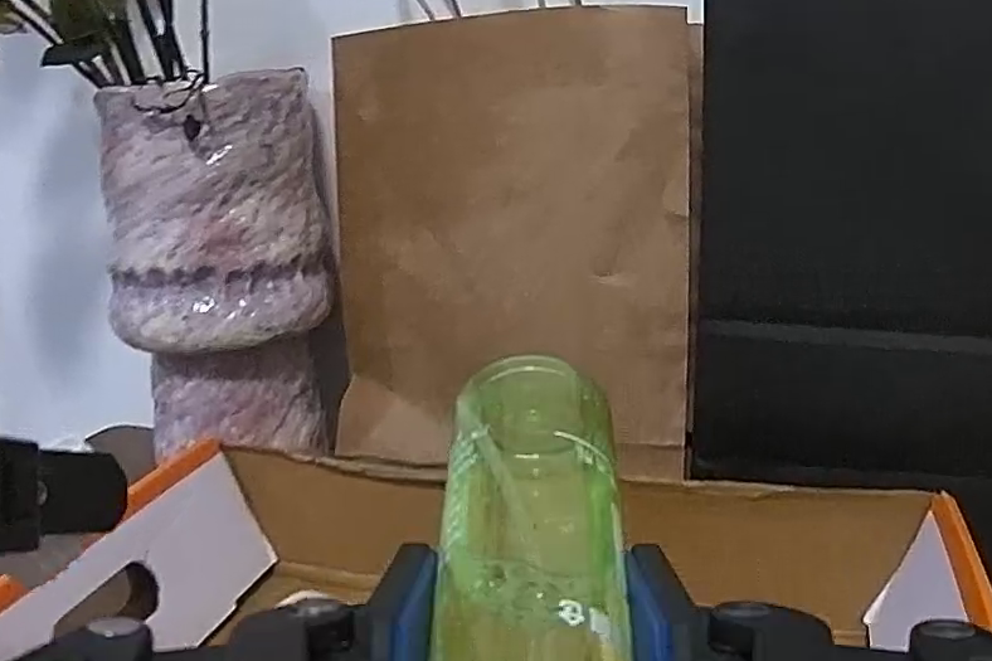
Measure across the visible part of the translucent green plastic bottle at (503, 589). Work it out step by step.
Real size ~ 2.5 cm
Opposite edges: (437, 589), (623, 589)
Size in the image = 623 - 437 = 186 px
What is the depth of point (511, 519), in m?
0.130
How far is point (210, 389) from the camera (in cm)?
52.0
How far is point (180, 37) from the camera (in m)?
0.587
